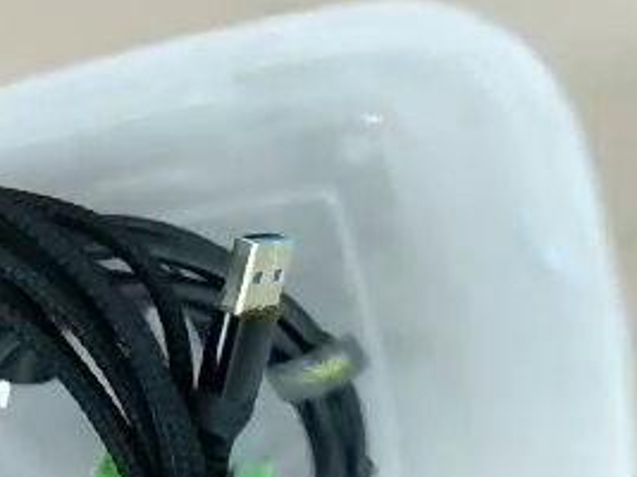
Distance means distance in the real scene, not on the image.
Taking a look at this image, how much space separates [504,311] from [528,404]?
0.122 ft

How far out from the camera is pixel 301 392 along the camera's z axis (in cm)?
24.8

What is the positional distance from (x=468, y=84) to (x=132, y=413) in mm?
98

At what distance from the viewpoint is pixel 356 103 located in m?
0.284

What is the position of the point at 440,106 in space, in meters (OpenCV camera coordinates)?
(0.041, -0.044, 0.288)

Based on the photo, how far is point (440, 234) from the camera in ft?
0.967

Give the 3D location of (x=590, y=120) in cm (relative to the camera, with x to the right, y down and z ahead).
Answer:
(9.6, -4.2, 29.3)

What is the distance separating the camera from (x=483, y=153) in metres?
0.292

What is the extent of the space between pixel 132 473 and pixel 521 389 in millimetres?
202

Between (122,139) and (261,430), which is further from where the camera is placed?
(261,430)

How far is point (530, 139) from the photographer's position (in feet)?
0.592

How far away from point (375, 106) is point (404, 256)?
0.168ft

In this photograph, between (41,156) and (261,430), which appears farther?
(261,430)

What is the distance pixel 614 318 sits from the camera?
18.1 cm

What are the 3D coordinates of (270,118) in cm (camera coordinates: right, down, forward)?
(-1.5, -3.9, 28.2)

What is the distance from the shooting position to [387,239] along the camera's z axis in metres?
0.293

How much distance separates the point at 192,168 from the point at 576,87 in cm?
13.5

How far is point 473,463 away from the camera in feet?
1.022

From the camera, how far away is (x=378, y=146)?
0.287m

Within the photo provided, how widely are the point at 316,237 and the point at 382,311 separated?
0.034 meters
